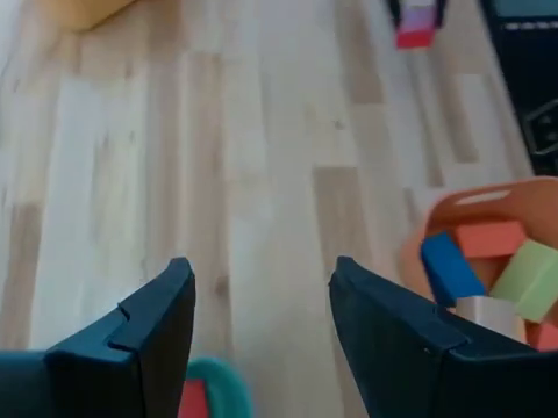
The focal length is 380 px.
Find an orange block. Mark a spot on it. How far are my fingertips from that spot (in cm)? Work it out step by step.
Where the fingertips would meet: pixel (261, 278), depth ≈ 11.0 cm
Orange block: pixel (487, 239), depth ≈ 32.8 cm
Ahead = object depth − fingertip depth = 32.8 − 11.0 = 21.8 cm
Right of the fingertips ≈ 21.9 cm
Down from the fingertips ≈ 0.5 cm
Straight-line distance = √(ahead² + right² + down²) = √(21.8² + 21.9² + 0.5²) = 30.9 cm
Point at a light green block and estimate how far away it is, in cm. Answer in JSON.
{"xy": [539, 273], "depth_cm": 29.8}
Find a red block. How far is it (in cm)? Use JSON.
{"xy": [193, 384], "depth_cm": 30.0}
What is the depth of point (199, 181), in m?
0.373
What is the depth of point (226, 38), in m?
0.429
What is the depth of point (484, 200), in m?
0.316
